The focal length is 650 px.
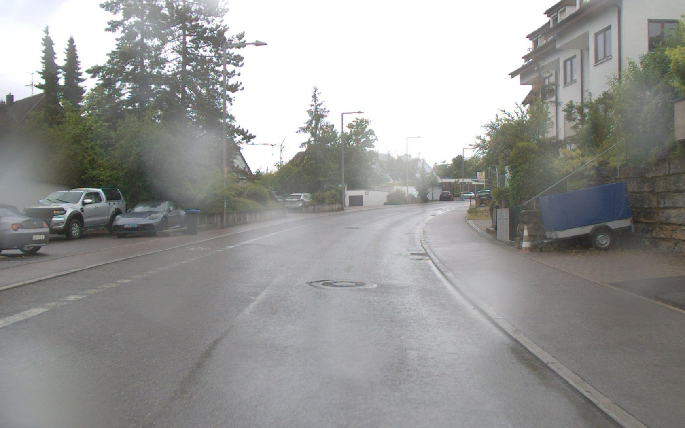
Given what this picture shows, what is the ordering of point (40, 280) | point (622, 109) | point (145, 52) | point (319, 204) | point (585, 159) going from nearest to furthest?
point (40, 280) < point (622, 109) < point (585, 159) < point (145, 52) < point (319, 204)

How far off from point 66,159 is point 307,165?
100.0ft

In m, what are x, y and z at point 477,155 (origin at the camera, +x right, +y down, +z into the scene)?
(4.86, -1.99, 23.44)

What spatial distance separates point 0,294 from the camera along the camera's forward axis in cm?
1045

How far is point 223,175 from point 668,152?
20794mm

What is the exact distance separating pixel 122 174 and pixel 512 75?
2728 cm

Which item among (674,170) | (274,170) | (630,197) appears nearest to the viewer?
(674,170)

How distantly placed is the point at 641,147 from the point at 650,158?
159 cm

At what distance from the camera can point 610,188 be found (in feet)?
57.7

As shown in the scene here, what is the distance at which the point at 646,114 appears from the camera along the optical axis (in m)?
17.2

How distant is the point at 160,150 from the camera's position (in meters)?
28.4

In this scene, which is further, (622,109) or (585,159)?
(585,159)

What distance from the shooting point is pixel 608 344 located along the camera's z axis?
6.96 meters

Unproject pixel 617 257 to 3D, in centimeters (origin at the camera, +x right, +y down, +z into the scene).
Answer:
(643, 97, 1526)

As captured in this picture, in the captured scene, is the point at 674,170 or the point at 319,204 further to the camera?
the point at 319,204

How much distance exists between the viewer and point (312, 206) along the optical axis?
4982 centimetres

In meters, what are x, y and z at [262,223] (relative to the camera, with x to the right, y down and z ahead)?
(-4.39, 0.48, 36.03)

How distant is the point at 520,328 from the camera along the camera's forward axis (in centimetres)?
809

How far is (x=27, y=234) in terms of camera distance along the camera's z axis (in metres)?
16.2

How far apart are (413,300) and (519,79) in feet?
121

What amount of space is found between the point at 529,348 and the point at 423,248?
14451 mm

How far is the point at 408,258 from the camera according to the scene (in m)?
18.1

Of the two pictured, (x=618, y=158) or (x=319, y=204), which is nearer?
(x=618, y=158)
